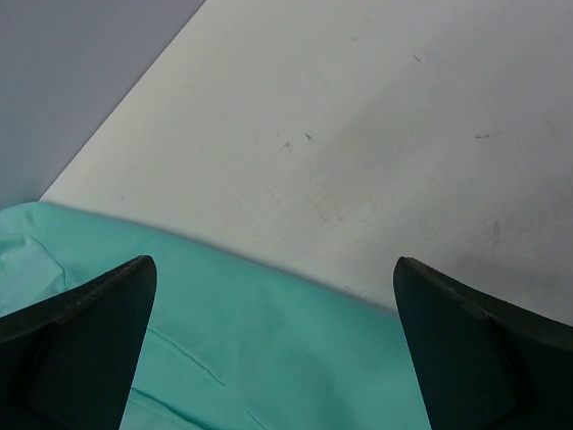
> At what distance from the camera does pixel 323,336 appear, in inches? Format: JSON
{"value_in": 9.3}
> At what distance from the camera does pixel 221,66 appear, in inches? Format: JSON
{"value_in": 12.3}
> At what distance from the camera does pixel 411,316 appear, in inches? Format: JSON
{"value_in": 5.1}
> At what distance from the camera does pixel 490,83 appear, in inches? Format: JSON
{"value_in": 8.1}
